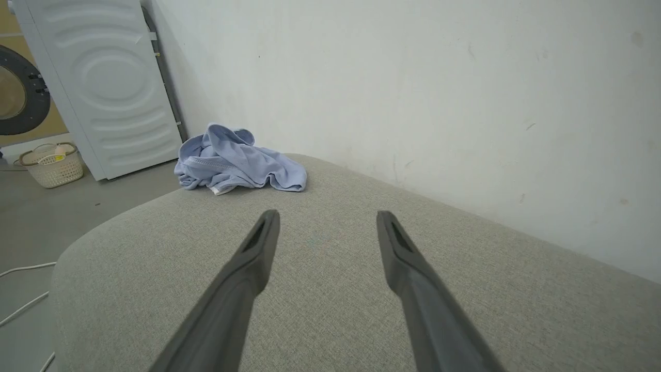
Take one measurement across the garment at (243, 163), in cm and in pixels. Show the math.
Actual size ≈ 23.6 cm
Edges: (178, 152), (307, 175)
Apparent size = √((307 − 178)² + (175 − 152)²) = 131 px
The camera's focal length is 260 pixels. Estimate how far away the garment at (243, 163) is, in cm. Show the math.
Depth = focal length × actual size / apparent size = 260 × 23.6 / 131 = 46.8 cm
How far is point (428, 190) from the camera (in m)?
0.581
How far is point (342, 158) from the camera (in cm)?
73.7
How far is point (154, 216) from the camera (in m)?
0.423
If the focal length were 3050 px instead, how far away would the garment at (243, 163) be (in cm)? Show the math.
Depth = focal length × actual size / apparent size = 3050 × 23.6 / 131 = 549.5 cm
